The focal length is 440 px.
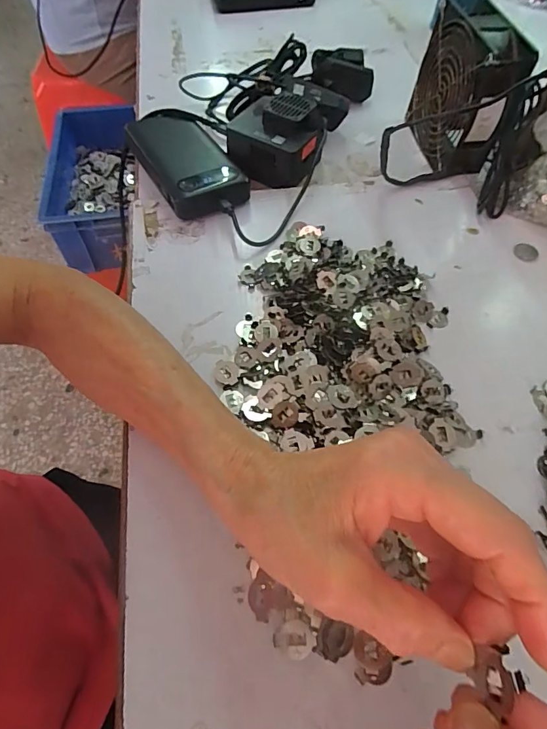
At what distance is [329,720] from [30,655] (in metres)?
0.214

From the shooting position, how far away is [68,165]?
0.833 m

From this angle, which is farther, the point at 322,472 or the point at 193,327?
the point at 193,327

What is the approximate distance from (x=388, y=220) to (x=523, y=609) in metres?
0.336

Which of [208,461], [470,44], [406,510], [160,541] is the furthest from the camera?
[470,44]

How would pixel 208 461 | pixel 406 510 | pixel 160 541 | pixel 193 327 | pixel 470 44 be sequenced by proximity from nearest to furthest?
1. pixel 406 510
2. pixel 208 461
3. pixel 160 541
4. pixel 193 327
5. pixel 470 44

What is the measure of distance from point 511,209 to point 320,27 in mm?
558

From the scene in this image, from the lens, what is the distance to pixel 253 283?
35.0 cm

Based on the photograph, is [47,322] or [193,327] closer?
[47,322]

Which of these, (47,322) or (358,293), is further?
(358,293)

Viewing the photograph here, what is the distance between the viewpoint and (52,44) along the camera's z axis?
40.27 inches

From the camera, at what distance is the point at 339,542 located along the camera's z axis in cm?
15.7

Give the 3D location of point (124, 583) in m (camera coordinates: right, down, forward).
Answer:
(-0.080, 0.116, 0.232)

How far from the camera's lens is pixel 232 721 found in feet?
0.676

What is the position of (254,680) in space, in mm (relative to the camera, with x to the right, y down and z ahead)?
(-9, 151, 214)

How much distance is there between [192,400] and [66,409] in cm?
108.0

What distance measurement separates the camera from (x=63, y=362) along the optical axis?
0.881ft

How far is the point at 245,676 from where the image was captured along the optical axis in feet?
0.704

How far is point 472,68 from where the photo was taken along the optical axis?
0.378 meters

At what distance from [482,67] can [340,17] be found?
0.506m

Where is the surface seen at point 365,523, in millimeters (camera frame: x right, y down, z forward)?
(33, 57, 159)

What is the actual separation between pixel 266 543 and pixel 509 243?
35.4 centimetres

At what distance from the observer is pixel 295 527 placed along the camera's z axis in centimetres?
16.3
